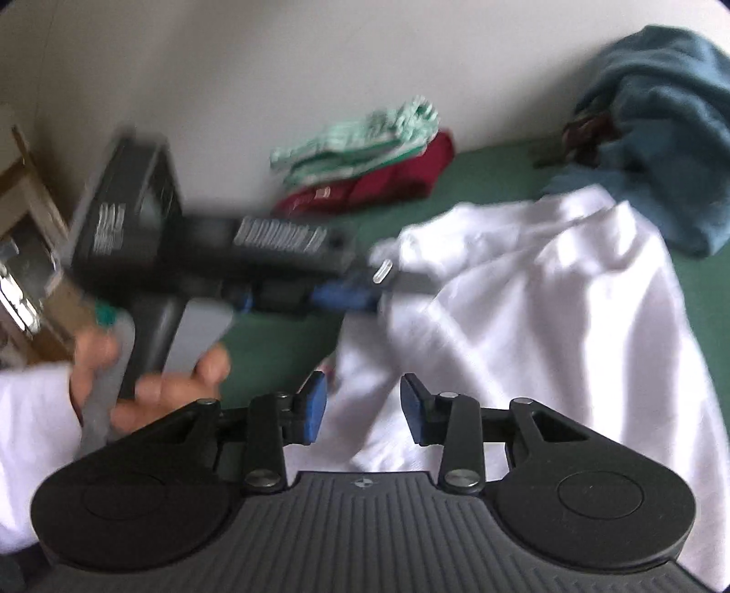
If you measured straight from pixel x=357, y=85 to pixel x=576, y=174 with a ruler, what would you get?
425 millimetres.
How much larger is the depth of pixel x=576, y=174 than that of pixel x=304, y=566?
269 millimetres.
Which of pixel x=148, y=81 and pixel x=463, y=359 is at the greater distance from the camera?
Pixel x=148, y=81.
Tell me the distance from the camera to pixel x=357, y=85.
539 millimetres.
From the camera, how far is pixel x=486, y=382?
163 millimetres.
In this picture, how far from the camera is pixel x=236, y=351?
340 millimetres.
